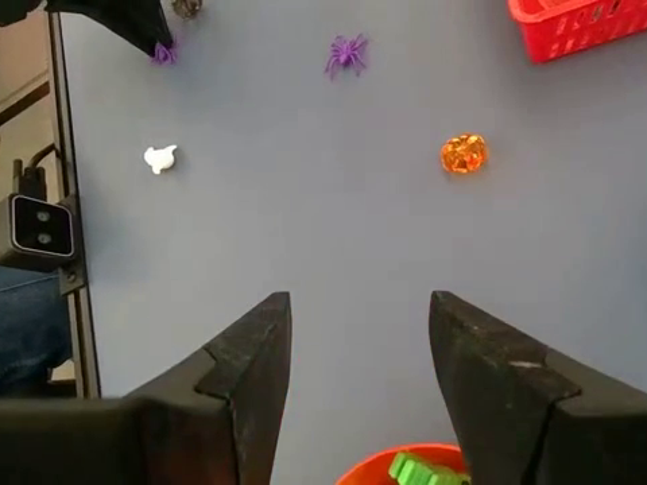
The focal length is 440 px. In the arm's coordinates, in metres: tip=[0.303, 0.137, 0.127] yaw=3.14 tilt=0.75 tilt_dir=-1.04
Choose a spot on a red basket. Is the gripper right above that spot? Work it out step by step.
Red basket: pixel (566, 26)
Spot straight below the gripper: (449, 339)
Gap right in the picture ≈ 0.070 m
Gap up in the picture ≈ 0.137 m
Picture right, in the arm's axes = (cos(yaw), sin(yaw)) = (cos(3.14), sin(3.14)) = (-1.000, 0.002)
Picture up, in the arm's axes = (-sin(yaw), cos(yaw)) = (-0.002, -1.000)
Move = gap right · picture right + gap up · picture up = 0.070 · (-1.000, 0.002) + 0.137 · (-0.002, -1.000) = (-0.070, -0.137) m
New position = tip + move = (0.303, 0.137) + (-0.070, -0.137) = (0.233, 0.000) m
Distance to move = √((-0.070)² + (-0.137)²) = 0.154 m
Lined up (within 0.02 m)? 0.154 ≥ 0.02, so no
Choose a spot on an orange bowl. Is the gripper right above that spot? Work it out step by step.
Orange bowl: pixel (437, 451)
Spot straight below the gripper: (449, 339)
Gap right in the picture ≈ -0.004 m
Gap up in the picture ≈ -0.049 m
Picture right, in the arm's axes = (cos(yaw), sin(yaw)) = (cos(3.14), sin(3.14)) = (-1.000, 0.002)
Picture up, in the arm's axes = (-sin(yaw), cos(yaw)) = (-0.002, -1.000)
Move = gap right · picture right + gap up · picture up = -0.004 · (-1.000, 0.002) + (-0.049) · (-0.002, -1.000) = (0.004, 0.049) m
New position = tip + move = (0.303, 0.137) + (0.004, 0.049) = (0.307, 0.186) m
Distance to move = √(0.004² + 0.049²) = 0.049 m
Lined up (within 0.02 m)? 0.049 ≥ 0.02, so no
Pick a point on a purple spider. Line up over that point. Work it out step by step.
Purple spider: pixel (347, 47)
Spot straight below the gripper: (449, 339)
Gap right in the picture ≈ -0.048 m
Gap up in the picture ≈ 0.187 m
Picture right, in the arm's axes = (cos(yaw), sin(yaw)) = (cos(3.14), sin(3.14)) = (-1.000, 0.002)
Picture up, in the arm's axes = (-sin(yaw), cos(yaw)) = (-0.002, -1.000)
Move = gap right · picture right + gap up · picture up = -0.048 · (-1.000, 0.002) + 0.187 · (-0.002, -1.000) = (0.048, -0.187) m
New position = tip + move = (0.303, 0.137) + (0.048, -0.187) = (0.351, -0.050) m
Distance to move = √(0.048² + (-0.187)²) = 0.193 m
Lined up before the move (within 0.02 m)? 0.193 ≥ 0.02, so no
